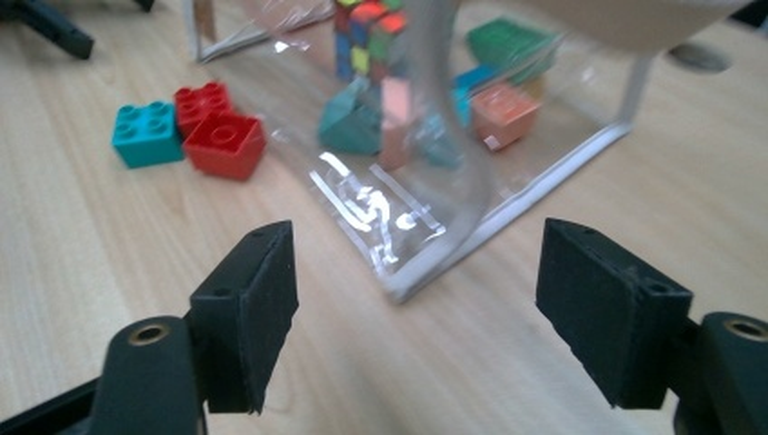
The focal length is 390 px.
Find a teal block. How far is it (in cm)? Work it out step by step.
Position in the image: (145, 135)
Endpoints: (114, 140), (174, 129)
Size in pixels = sqrt((174 - 114)**2 + (140 - 129)**2) = 61 px
Real size ~ 3.2 cm
Distance = focal length * real size / size in pixels = 390 * 3.2 / 61 = 20.5 cm
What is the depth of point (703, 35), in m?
0.343
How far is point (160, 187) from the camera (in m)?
0.218
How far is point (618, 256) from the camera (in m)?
0.079
